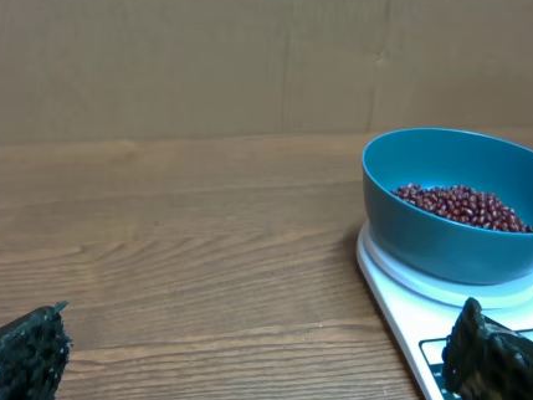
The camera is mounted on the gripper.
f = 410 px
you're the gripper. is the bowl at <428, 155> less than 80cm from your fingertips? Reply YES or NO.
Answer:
YES
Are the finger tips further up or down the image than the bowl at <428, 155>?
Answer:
down
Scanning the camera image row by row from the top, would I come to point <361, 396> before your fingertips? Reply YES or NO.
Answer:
NO
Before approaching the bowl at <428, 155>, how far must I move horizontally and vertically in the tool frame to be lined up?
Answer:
right by 15.9cm, then down by 7.3cm
